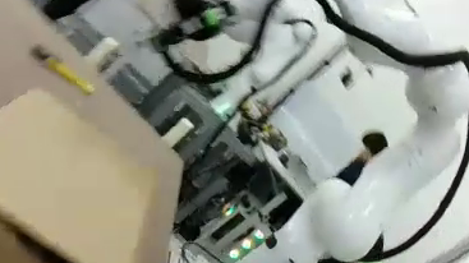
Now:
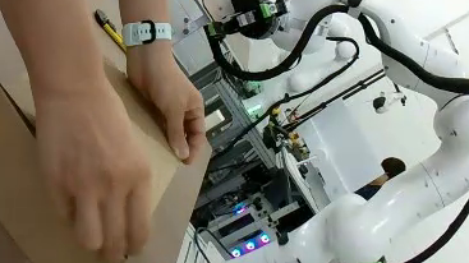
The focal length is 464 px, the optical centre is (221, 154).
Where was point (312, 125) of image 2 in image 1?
[284, 113]
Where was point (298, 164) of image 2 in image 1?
[277, 153]
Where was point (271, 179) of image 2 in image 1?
[255, 172]
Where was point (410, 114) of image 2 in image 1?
[381, 85]
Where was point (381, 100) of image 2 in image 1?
[348, 75]
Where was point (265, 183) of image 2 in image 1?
[249, 178]
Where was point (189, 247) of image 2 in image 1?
out of view
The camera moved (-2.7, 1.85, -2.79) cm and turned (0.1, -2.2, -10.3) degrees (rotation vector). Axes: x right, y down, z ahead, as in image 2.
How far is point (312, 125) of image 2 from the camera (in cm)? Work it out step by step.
In image 1: (284, 113)
Lens distortion: small
With the camera's turn undone = (284, 113) rotated by (-0.1, 2.2, 10.3) degrees = (308, 127)
Parallax in x = 308 - 312 = -4 px, too small to triangulate
Estimated depth ≈ 283.4 cm
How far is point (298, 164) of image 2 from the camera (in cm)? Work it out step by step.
In image 1: (277, 153)
Lens distortion: small
With the camera's turn undone = (277, 153) rotated by (-0.1, 2.2, 10.3) degrees = (294, 165)
Parallax in x = 294 - 298 = -4 px, too small to triangulate
Estimated depth ≈ 273.3 cm
